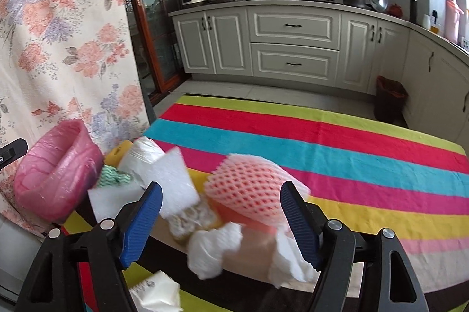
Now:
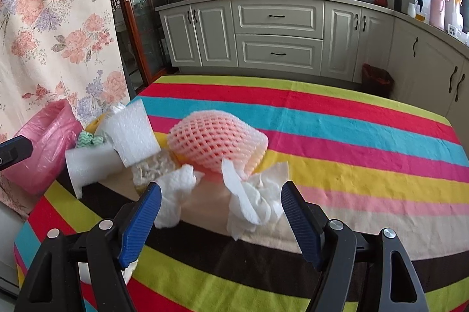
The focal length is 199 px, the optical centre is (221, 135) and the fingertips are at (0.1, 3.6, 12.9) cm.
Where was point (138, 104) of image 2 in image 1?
[174, 152]
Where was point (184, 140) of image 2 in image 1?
[226, 192]
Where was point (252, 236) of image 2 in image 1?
[291, 283]
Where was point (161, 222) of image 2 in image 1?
[204, 274]
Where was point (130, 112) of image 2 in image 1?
[167, 162]
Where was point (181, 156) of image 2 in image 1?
[220, 204]
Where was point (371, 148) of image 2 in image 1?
[396, 188]
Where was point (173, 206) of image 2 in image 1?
[218, 261]
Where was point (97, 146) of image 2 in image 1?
[124, 185]
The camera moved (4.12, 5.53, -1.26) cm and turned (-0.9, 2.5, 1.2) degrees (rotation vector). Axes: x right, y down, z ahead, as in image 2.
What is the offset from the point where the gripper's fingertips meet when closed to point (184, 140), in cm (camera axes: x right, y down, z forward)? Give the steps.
Match in image 1: (226, 192)
Lens distortion: small
Without the rotation = (226, 192) rotated by (0.9, -2.5, -1.2) degrees = (218, 189)
Shift in y = 189 − 140 = 49 px
Pixels from centre = 189 − 135 = 54 px
Depth = (focal length × move down − pixels from centre × move ahead) / shift = (199 × 5.53 − 54 × (-1.26)) / 49 = (1100.47 − (-68.04)) / 49 = 1168.51 / 49 = 23.8 cm
Right of the camera = (x − centre x) × depth / focal length = (184 − 221) × 23.8 / 199 = -4.4 cm
Down from the camera = (y − centre y) × depth / focal length = (140 − 135) × 23.8 / 199 = 0.6 cm
From the fingertips = (right, down, depth) − fingertips = (-4.4, 0.6, 23.8) − (0.1, 3.6, 12.9) = (-4.5, -3.0, 10.9) cm
Between the fingers? no
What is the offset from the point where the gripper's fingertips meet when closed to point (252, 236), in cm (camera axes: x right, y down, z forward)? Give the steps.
Match in image 1: (291, 283)
Lens distortion: too large to triangulate
Depth ≈ 18.3 cm
Right of the camera ≈ 3.3 cm
Down from the camera ≈ 10.3 cm
From the fingertips = (right, down, depth) − fingertips = (3.3, 10.3, 18.3) − (0.1, 3.6, 12.9) = (3.2, 6.7, 5.4) cm
Between the fingers? no
